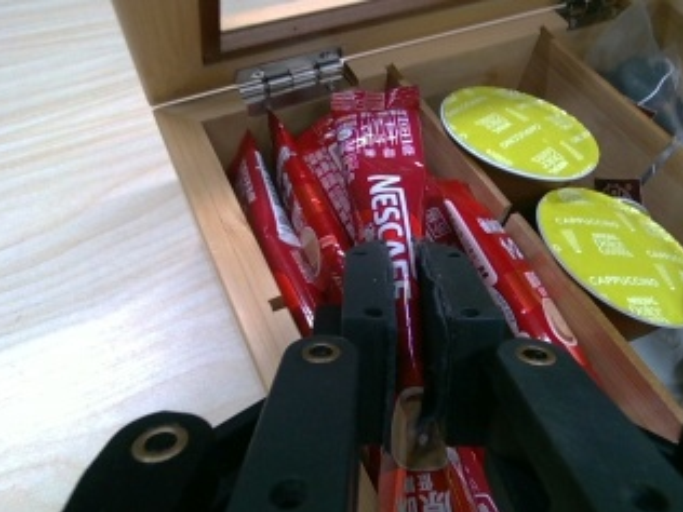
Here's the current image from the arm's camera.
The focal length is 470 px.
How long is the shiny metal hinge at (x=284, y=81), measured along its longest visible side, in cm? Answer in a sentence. Based on the photo, the length of the shiny metal hinge at (x=284, y=81) is estimated at 3.6 centimeters.
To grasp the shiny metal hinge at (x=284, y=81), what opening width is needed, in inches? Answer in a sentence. The shiny metal hinge at (x=284, y=81) measures 0.5 inches across.
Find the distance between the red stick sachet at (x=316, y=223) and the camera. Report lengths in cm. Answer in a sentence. The distance from the camera to the red stick sachet at (x=316, y=223) is 13.2 centimeters.
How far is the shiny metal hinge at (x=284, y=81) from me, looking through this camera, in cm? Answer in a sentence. The distance between the lens and the shiny metal hinge at (x=284, y=81) is 15.3 centimeters.
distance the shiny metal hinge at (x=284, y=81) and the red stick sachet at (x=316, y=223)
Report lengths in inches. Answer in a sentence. The segment joining the shiny metal hinge at (x=284, y=81) and the red stick sachet at (x=316, y=223) has a length of 2.1 inches.
